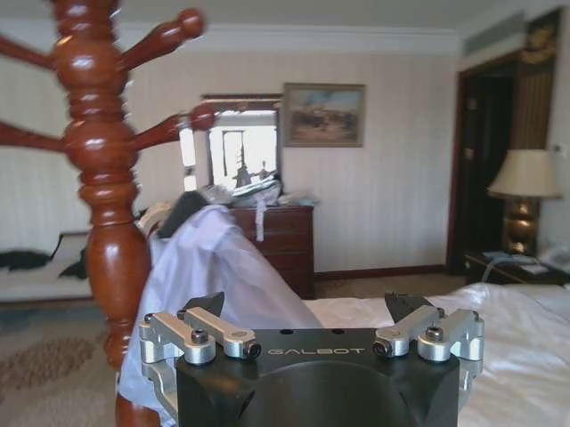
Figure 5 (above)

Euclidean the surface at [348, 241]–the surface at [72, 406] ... 2.71 meters
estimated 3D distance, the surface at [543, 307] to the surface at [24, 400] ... 2.72 meters
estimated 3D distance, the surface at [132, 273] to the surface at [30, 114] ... 3.62 meters
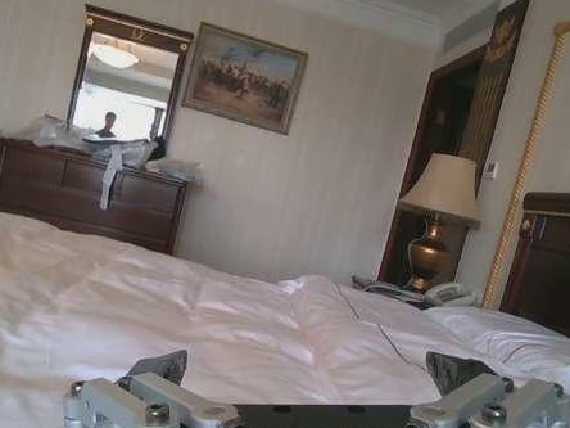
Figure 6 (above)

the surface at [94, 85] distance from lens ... 3.61 meters
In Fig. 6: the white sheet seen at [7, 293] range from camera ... 0.94 meters
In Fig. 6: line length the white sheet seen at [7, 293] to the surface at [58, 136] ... 2.55 meters
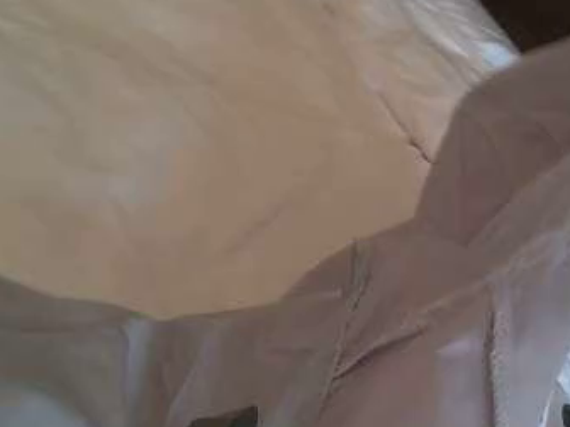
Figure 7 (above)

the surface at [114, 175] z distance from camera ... 0.44 meters
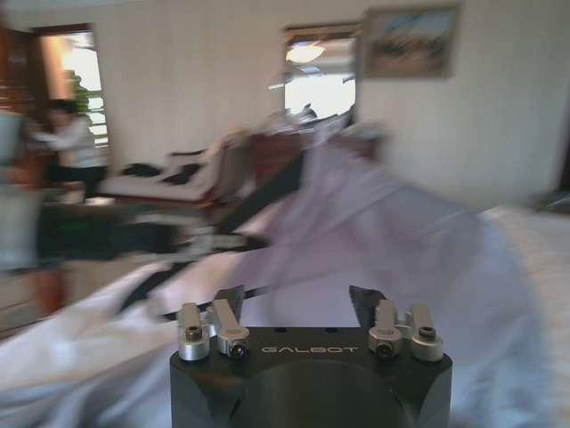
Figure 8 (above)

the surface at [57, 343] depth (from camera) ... 0.66 meters
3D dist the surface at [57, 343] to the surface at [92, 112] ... 4.49 meters
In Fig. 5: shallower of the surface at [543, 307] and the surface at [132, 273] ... the surface at [132, 273]
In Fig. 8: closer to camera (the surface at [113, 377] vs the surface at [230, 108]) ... the surface at [113, 377]
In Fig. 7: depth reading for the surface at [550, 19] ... 1.88 meters
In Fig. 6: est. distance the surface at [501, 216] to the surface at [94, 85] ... 2.82 meters
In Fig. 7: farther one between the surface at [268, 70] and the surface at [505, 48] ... the surface at [505, 48]
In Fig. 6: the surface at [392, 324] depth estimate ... 1.34 meters
